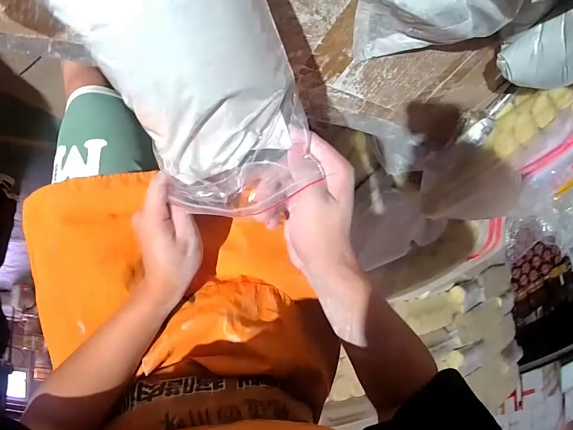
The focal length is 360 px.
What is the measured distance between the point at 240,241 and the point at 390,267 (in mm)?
721

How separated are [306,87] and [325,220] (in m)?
0.179

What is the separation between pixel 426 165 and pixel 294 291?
421mm

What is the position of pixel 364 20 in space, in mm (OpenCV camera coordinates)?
(87, -178, 312)

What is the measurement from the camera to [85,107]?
42.6 centimetres

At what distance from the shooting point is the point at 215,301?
39.7 cm

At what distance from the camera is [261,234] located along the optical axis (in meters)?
0.424

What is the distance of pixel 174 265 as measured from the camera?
348 millimetres

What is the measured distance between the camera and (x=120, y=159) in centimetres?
42.6

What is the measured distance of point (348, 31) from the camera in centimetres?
34.4

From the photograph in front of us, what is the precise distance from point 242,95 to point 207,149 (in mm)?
62

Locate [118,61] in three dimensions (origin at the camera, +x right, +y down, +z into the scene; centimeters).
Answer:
(-11.9, -11.1, 22.5)

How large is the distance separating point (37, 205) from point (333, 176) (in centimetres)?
35.7

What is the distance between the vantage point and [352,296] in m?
0.317

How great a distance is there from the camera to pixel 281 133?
314 millimetres

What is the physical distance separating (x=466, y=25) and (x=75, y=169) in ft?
1.603

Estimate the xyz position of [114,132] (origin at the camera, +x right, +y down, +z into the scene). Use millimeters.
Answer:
(-225, -106, 428)

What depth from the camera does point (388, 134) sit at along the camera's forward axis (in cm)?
54.0
